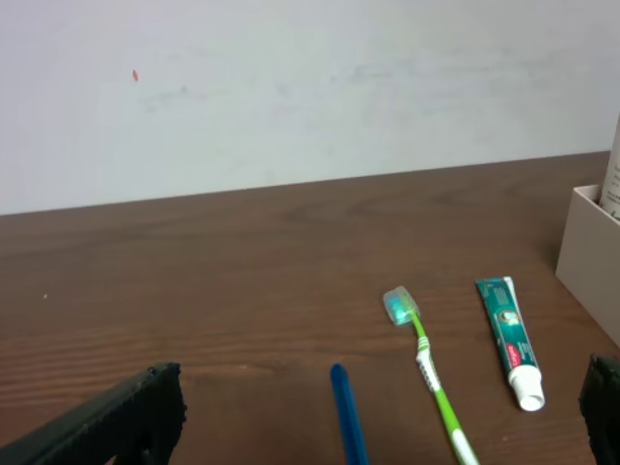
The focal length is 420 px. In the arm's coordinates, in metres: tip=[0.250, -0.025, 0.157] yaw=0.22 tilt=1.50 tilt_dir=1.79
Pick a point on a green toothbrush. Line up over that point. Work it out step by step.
Green toothbrush: at (401, 305)
Going straight down, the gripper lands: below the image
Gap right in the image ≈ 0.019 m
Gap up in the image ≈ 0.217 m
Image right, in the arm's axes = (cos(yaw), sin(yaw)) = (cos(0.22), sin(0.22)) = (0.976, 0.218)
Image up, in the arm's axes = (-sin(yaw), cos(yaw)) = (-0.218, 0.976)
Move = gap right · image right + gap up · image up = 0.019 · (0.976, 0.218) + 0.217 · (-0.218, 0.976) = (-0.029, 0.216) m
Target = tip + move = (0.250, -0.025) + (-0.029, 0.216) = (0.221, 0.191) m
Length of the move = √((-0.029)² + 0.216²) = 0.218 m
Lined up to begin with (within 0.02 m)? 0.218 ≥ 0.02, so no
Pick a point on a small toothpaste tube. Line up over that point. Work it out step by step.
Small toothpaste tube: at (495, 288)
Going straight down, the gripper lands: below the image
Gap right in the image ≈ 0.102 m
Gap up in the image ≈ 0.227 m
Image right, in the arm's axes = (cos(yaw), sin(yaw)) = (cos(0.22), sin(0.22)) = (0.976, 0.218)
Image up, in the arm's axes = (-sin(yaw), cos(yaw)) = (-0.218, 0.976)
Move = gap right · image right + gap up · image up = 0.102 · (0.976, 0.218) + 0.227 · (-0.218, 0.976) = (0.050, 0.244) m
Target = tip + move = (0.250, -0.025) + (0.050, 0.244) = (0.300, 0.219) m
Length of the move = √(0.050² + 0.244²) = 0.249 m
Lined up to begin with (within 0.02 m)? 0.249 ≥ 0.02, so no
